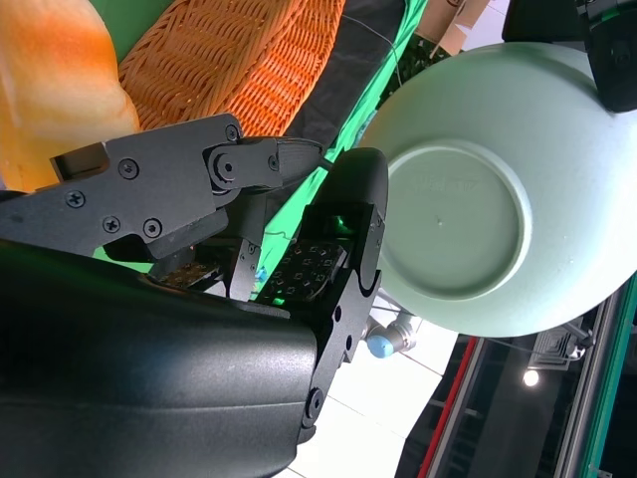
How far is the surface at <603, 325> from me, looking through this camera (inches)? roughly 98.6 in
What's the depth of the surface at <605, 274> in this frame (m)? roughly 0.202 m
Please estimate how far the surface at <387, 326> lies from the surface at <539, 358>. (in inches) roughly 84.2 in
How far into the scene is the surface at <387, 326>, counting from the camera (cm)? roughly 177.9 cm
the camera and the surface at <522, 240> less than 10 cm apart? no
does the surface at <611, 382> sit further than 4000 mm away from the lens no
